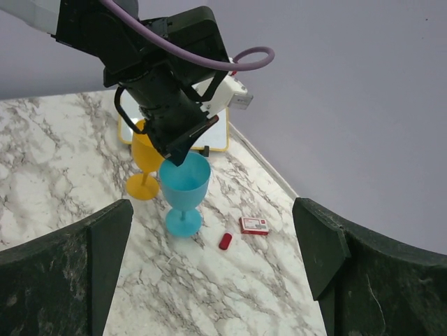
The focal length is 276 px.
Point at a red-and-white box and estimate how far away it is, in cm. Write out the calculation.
Location: (255, 224)
Edges: (240, 225), (268, 227)
Size in the image = √((268 - 240)² + (227 - 225)²) = 28 px
Real size ≈ 7.0 cm
Distance = focal length · real size / size in the image = 276 · 7.0 / 28 = 69.0 cm
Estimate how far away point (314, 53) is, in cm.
66.5
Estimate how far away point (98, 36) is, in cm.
24.3
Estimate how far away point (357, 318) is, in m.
0.081
